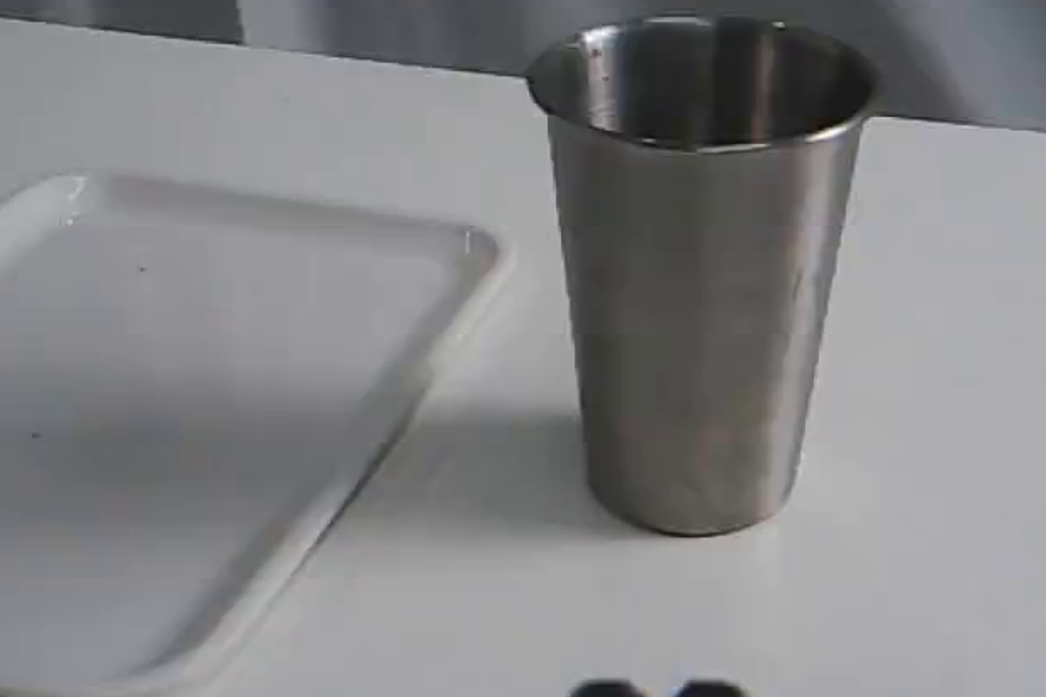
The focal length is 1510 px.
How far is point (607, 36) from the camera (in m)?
0.41
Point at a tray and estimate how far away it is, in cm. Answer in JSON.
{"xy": [16, 426], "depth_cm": 45.7}
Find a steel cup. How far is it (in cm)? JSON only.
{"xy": [695, 267], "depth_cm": 37.0}
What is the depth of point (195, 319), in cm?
51.4
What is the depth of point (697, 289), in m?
0.37
